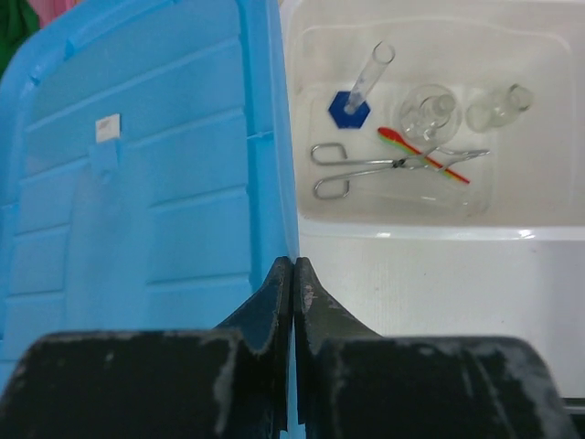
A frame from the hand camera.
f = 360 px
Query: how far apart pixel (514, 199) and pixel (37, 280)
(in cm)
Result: 52.2
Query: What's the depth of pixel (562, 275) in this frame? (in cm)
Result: 49.7
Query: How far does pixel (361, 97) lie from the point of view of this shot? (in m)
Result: 0.428
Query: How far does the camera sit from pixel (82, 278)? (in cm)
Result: 21.4
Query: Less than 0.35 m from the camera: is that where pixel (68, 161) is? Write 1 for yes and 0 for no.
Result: 1
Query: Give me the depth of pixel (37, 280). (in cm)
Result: 23.4
